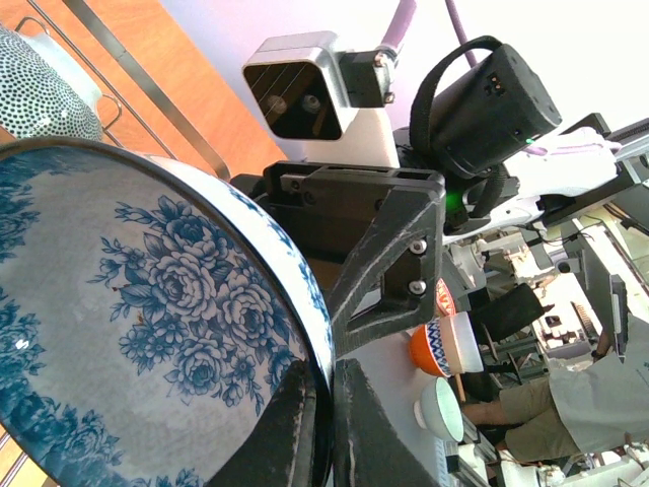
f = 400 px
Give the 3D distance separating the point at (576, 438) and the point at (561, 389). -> Approx. 24 centimetres.
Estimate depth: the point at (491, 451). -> Approx. 93 centimetres.
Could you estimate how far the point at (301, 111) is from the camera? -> Approx. 18 centimetres.
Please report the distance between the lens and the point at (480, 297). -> Approx. 320 centimetres.
